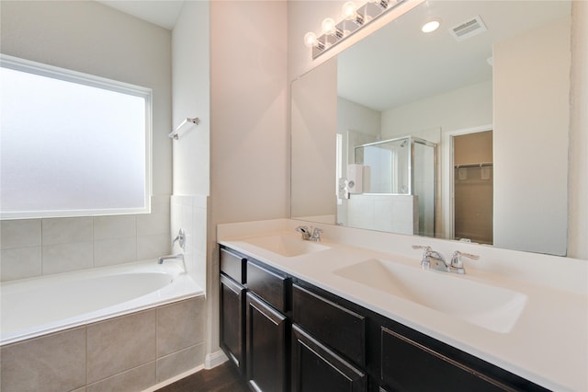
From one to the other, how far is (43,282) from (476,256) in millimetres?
2644

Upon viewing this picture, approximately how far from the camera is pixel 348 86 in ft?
4.82

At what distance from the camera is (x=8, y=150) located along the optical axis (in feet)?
5.60

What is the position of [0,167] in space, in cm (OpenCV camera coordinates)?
(-214, -21, 168)

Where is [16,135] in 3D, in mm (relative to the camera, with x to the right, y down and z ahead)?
(-2085, -453, 1735)

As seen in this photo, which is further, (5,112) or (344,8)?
(5,112)

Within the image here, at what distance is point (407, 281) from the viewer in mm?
930

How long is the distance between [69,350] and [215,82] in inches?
66.9

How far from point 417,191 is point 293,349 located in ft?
2.98

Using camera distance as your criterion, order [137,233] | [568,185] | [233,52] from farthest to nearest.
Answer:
[137,233]
[233,52]
[568,185]

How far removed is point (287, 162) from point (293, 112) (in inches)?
15.7

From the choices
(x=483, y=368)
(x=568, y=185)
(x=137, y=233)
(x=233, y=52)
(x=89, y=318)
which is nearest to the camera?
(x=483, y=368)

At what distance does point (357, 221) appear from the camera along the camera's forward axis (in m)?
1.39

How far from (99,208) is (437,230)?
8.39 feet

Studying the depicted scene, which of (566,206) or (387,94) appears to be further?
(387,94)

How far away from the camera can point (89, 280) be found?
1.78 meters

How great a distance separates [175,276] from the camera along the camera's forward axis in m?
1.87

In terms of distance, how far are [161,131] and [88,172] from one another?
0.70 metres

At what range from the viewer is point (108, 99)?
2102 millimetres

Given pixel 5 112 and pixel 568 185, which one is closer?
pixel 568 185

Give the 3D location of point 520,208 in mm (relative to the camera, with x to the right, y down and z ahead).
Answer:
(842, 46, 857)

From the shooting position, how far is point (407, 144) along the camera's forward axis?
1168 millimetres

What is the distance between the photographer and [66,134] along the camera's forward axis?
192 centimetres
